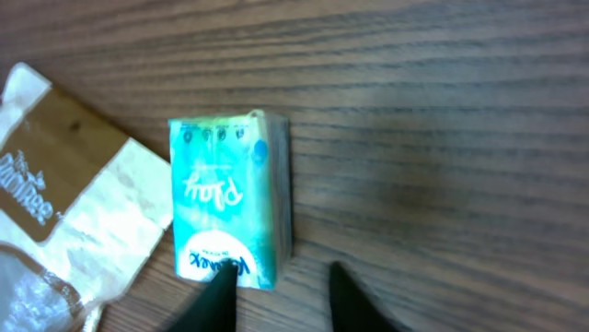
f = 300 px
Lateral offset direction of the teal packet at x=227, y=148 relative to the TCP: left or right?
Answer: Left
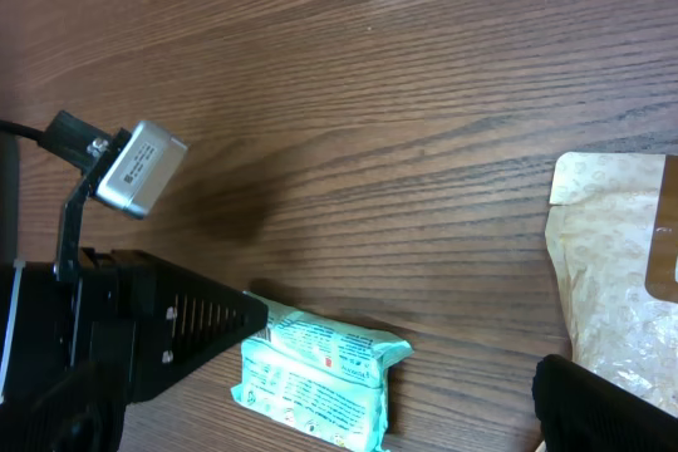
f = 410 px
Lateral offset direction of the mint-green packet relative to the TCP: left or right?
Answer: Left
